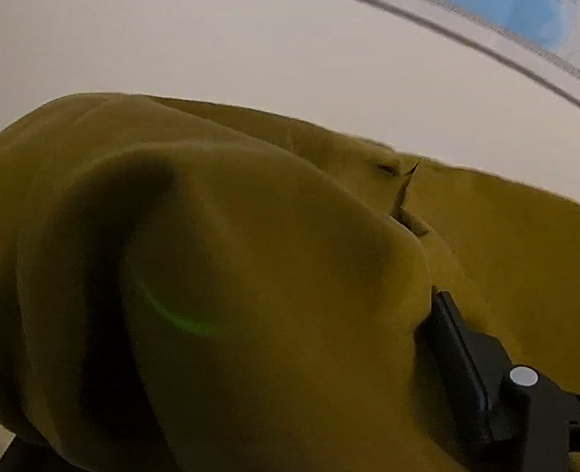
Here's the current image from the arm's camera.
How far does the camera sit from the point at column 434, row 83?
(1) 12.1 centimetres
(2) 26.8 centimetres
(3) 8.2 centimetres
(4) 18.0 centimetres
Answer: (2) 26.8 centimetres
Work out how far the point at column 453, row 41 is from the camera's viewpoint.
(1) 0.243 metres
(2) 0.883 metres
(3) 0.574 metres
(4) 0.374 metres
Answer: (1) 0.243 metres
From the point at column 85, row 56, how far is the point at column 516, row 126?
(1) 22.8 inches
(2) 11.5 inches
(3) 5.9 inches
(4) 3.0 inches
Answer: (1) 22.8 inches
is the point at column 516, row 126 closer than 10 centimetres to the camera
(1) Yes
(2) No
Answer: (2) No
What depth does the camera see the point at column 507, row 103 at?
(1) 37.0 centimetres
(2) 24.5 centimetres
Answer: (2) 24.5 centimetres
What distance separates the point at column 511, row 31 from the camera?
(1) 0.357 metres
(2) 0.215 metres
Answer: (2) 0.215 metres
